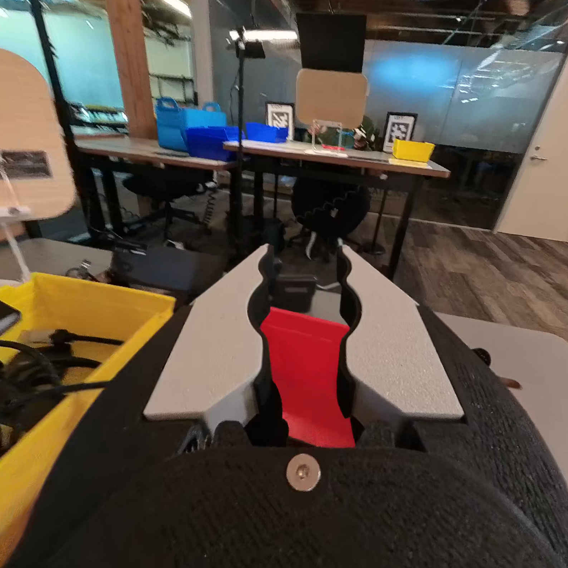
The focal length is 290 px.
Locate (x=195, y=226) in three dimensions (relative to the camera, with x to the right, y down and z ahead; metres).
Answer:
(-0.801, -0.541, 2.751)

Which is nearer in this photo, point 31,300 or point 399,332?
point 399,332

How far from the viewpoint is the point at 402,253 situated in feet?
8.712

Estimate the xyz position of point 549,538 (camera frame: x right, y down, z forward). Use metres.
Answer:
(0.042, 0.040, 0.044)

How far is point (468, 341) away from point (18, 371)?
65.7 cm

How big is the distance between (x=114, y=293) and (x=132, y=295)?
29 mm

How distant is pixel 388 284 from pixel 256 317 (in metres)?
0.049

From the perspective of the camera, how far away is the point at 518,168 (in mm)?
3002

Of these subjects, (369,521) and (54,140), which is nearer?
(369,521)

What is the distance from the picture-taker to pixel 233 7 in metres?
3.168

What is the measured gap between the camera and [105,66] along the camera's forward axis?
3.829 metres

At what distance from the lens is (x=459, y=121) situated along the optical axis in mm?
3003

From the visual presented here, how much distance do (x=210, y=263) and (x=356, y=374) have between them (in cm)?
56.5

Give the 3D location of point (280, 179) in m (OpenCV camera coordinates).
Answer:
(-0.009, -1.476, 4.012)

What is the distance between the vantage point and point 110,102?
403.0 centimetres

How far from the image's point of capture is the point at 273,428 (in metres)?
0.325

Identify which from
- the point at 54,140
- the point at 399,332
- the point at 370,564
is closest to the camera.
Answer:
the point at 370,564

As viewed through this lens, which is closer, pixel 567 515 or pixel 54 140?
pixel 567 515

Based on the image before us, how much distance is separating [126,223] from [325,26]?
2.114 meters

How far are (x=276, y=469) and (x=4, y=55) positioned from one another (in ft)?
2.107

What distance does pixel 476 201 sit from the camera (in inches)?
131.85

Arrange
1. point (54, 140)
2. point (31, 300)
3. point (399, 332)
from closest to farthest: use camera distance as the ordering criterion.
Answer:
point (399, 332)
point (31, 300)
point (54, 140)

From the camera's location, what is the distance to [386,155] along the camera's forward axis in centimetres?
178.2
